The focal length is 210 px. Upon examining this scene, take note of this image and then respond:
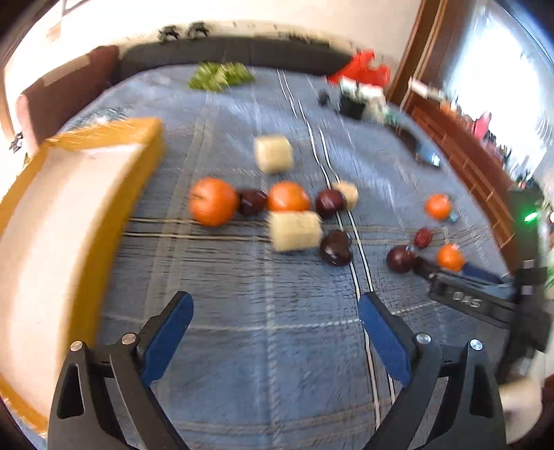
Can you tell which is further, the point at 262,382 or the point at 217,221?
the point at 217,221

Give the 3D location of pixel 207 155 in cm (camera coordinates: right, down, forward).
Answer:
(-8.2, -9.2, 23.4)

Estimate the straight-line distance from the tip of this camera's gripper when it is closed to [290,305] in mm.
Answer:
28

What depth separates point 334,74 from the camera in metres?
1.136

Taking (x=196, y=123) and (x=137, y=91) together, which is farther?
(x=137, y=91)

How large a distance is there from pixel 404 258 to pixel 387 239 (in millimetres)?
41

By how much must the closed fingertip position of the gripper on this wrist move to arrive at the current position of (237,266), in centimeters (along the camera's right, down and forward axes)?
(-2.9, -0.9, 3.0)

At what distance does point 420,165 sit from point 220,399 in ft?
1.463

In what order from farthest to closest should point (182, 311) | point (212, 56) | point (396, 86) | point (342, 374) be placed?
point (396, 86)
point (212, 56)
point (342, 374)
point (182, 311)

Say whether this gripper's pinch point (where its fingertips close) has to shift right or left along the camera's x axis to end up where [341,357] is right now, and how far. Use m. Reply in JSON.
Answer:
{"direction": "right", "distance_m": 0.047}

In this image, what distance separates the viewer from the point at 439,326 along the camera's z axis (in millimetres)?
146

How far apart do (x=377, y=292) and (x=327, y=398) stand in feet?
0.324

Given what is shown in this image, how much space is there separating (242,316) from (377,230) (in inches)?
6.33

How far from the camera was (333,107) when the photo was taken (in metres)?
0.403

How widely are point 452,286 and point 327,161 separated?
0.211 m

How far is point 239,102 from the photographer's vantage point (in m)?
0.306

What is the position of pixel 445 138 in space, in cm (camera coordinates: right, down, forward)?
(85.6, -47.5, 74.1)

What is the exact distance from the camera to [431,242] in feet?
0.697

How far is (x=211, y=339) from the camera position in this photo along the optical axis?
12.4 centimetres

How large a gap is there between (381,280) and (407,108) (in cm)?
147.7

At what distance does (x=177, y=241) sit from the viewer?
0.163m

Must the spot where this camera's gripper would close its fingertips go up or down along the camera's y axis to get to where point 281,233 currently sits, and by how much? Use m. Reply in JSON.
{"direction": "up", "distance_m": 0.035}

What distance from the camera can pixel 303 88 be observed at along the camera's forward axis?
45.8 cm

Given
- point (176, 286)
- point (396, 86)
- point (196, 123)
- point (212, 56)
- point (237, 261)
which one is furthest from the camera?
point (396, 86)

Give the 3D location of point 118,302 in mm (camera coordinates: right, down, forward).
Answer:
(-118, 52, 122)

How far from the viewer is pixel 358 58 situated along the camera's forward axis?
774mm

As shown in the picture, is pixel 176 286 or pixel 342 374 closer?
pixel 342 374
